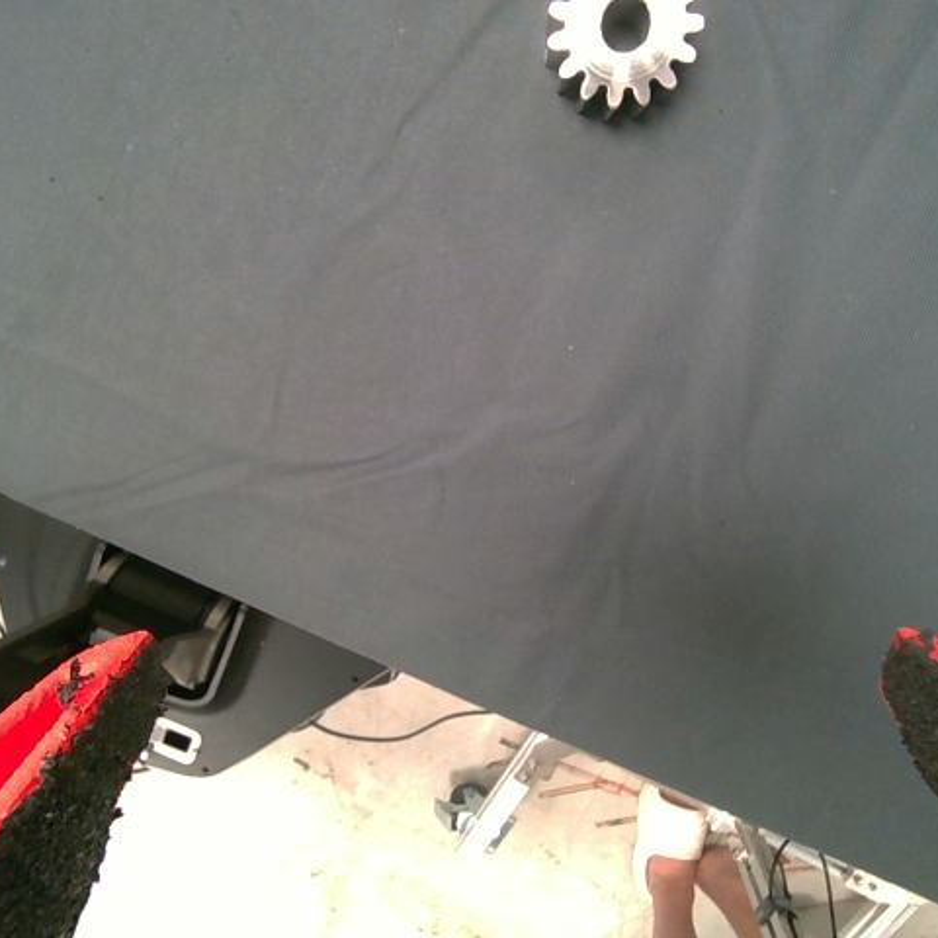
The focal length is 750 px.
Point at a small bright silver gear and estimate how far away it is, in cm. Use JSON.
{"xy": [589, 67], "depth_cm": 26.1}
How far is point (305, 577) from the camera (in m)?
0.33
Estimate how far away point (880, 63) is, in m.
0.27
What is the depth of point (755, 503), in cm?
31.9
